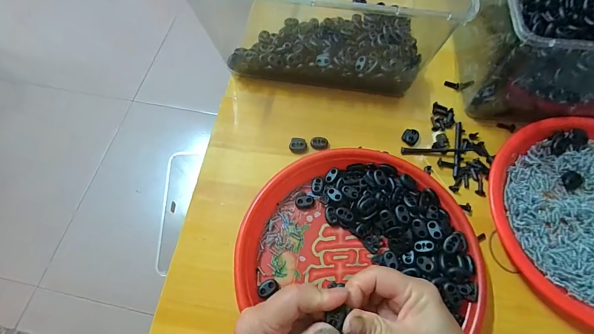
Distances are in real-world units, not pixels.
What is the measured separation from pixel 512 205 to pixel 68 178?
82.73 inches

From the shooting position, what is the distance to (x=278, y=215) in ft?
1.134

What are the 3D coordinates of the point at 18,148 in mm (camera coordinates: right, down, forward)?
(-1329, -88, 1467)

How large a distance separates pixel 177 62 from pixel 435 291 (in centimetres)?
118.1

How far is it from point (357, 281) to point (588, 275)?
9.64 inches

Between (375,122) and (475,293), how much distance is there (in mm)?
219

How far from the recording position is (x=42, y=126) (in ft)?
5.294

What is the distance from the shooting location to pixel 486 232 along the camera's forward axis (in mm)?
332

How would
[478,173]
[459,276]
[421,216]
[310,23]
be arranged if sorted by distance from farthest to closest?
[310,23] > [478,173] > [421,216] > [459,276]

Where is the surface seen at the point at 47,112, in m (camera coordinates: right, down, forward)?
(-1.323, -0.286, 1.627)

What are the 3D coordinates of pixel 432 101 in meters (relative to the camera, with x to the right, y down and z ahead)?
(0.178, -0.086, 0.402)

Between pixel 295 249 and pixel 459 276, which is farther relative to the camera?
pixel 295 249

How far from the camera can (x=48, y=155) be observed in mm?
1645

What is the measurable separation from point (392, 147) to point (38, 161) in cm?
187.5

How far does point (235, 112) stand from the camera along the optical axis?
40.0 cm

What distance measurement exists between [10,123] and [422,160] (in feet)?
5.994

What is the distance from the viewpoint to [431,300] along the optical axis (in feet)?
0.740

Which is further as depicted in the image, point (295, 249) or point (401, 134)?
point (401, 134)

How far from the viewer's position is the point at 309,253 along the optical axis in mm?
329

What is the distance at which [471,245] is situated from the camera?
0.305m

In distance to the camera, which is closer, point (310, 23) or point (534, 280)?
point (534, 280)

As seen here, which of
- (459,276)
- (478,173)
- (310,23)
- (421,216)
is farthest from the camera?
(310,23)

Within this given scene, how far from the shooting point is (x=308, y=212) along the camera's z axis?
1.137ft
